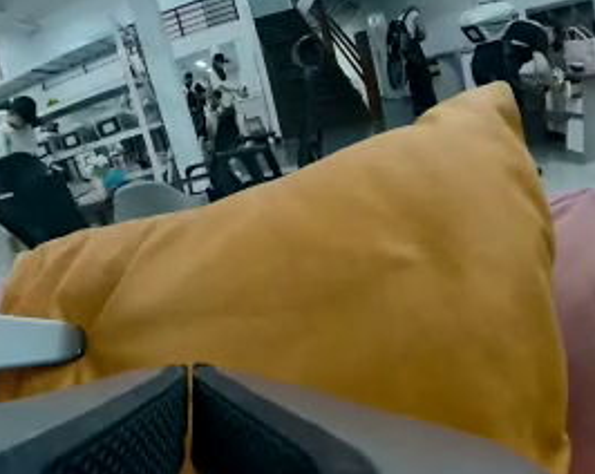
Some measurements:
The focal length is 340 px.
From the camera's viewpoint, the farther of the surface at [242, 153] and the surface at [43, 343] is the surface at [242, 153].
The distance from the camera to the surface at [23, 193] is 108.4 cm.
Between the surface at [21, 188] and the surface at [7, 247], the lens is nearest to the surface at [21, 188].
